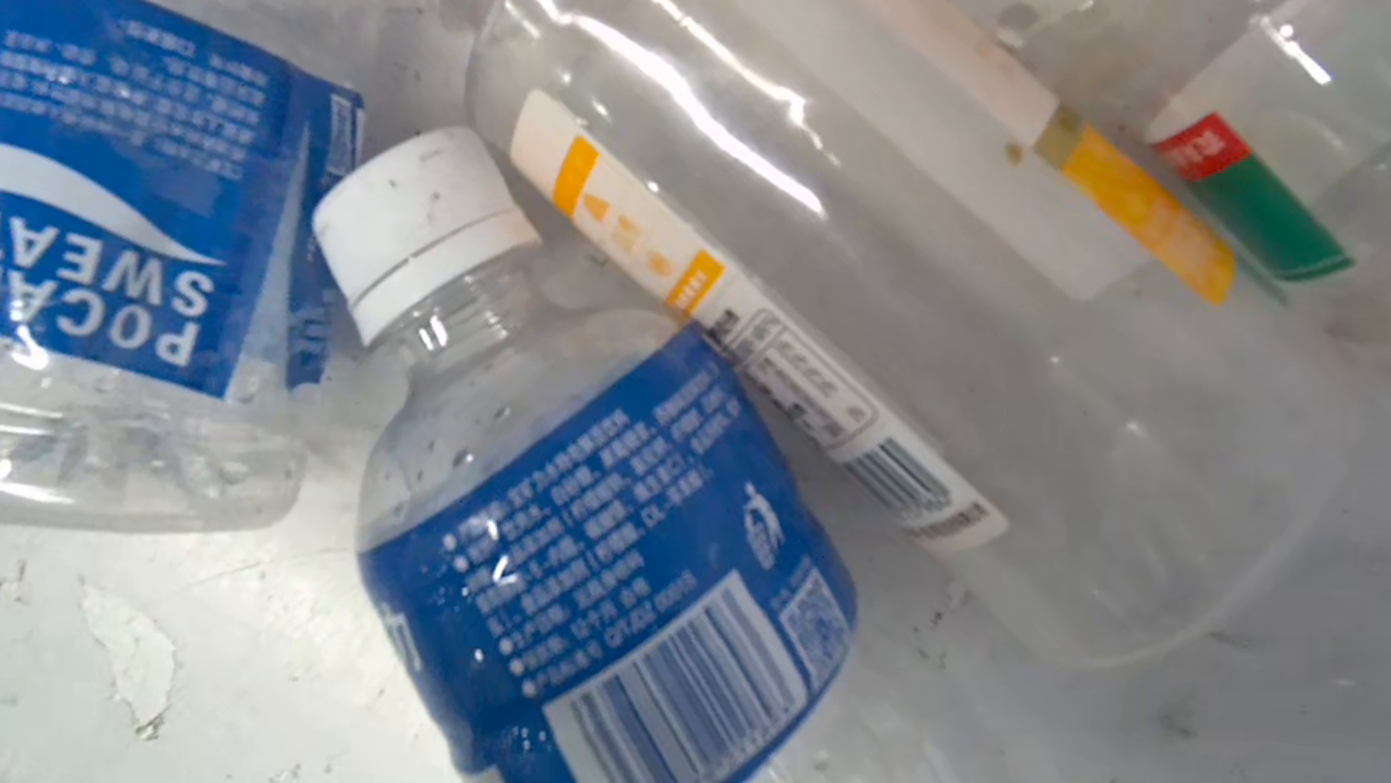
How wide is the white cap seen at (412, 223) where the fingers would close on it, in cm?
Approximately 2.0cm.

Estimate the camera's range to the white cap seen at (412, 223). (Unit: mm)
Its depth is about 140mm.

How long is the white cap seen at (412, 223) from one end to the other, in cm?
I make the white cap seen at (412, 223) about 2.8cm.

